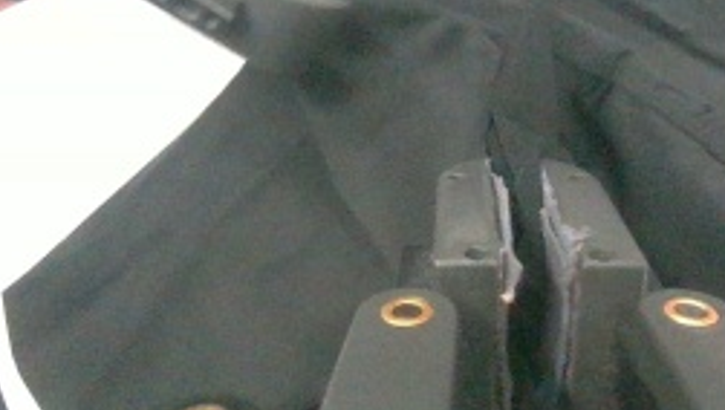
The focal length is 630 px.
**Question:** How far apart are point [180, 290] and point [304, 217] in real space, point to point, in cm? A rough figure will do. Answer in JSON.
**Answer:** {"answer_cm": 4}

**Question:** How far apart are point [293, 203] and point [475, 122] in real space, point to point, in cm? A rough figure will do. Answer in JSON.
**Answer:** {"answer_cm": 6}

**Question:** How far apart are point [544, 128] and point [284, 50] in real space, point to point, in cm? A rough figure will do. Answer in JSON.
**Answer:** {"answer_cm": 8}

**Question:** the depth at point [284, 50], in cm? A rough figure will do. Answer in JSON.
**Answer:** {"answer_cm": 12}

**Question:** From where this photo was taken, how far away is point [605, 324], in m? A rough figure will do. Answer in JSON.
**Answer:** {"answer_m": 0.08}

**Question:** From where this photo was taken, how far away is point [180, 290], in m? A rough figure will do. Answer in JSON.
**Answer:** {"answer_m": 0.19}

